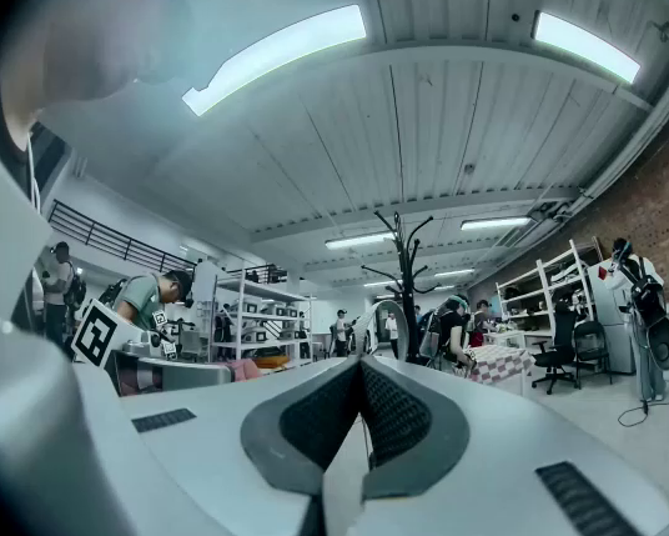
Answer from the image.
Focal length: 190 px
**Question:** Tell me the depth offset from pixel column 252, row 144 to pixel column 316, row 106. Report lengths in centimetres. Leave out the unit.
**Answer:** -34

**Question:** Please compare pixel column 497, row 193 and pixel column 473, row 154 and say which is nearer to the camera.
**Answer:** pixel column 473, row 154

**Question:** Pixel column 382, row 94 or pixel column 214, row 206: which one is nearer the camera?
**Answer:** pixel column 382, row 94

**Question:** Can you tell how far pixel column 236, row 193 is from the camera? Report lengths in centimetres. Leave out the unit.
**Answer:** 235

